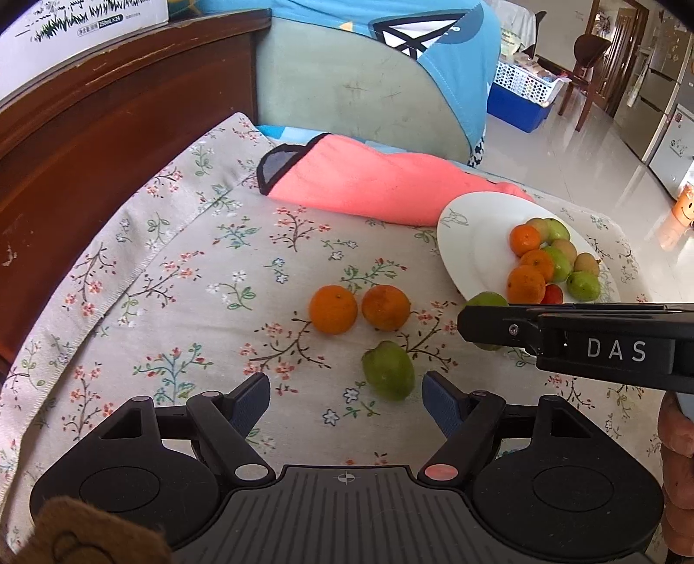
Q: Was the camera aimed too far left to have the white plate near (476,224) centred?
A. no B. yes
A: B
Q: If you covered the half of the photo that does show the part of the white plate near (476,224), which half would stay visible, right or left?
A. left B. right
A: A
